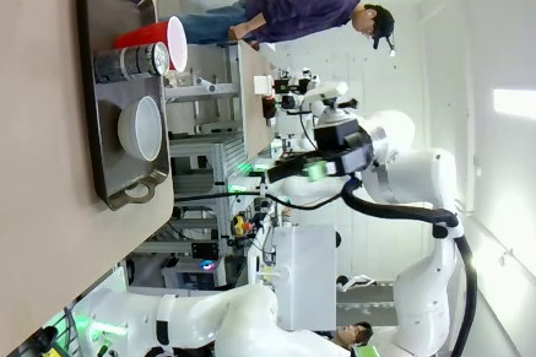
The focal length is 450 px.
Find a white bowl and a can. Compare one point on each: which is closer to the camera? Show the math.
White bowl: pixel (139, 123), depth ≈ 80.5 cm
Can: pixel (128, 64), depth ≈ 63.7 cm
Comparison: 63.7 < 80.5
Answer: can
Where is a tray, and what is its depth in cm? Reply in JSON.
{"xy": [108, 15], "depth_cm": 71.3}
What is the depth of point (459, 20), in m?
3.270
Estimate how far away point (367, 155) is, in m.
0.698
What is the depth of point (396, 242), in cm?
424.0
